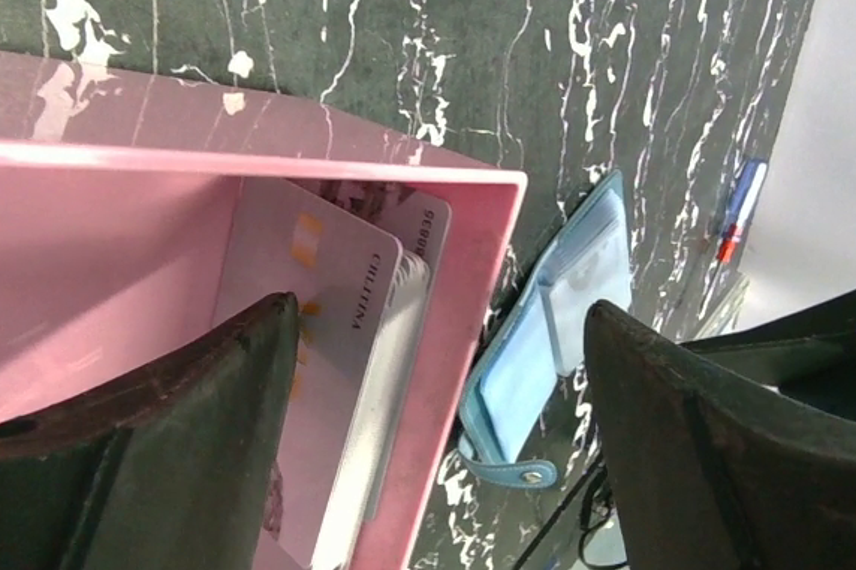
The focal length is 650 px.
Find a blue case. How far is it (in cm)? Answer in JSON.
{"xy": [579, 274], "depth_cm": 33.6}
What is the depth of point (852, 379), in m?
0.28
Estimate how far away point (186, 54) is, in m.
0.15
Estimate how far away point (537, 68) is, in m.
0.26
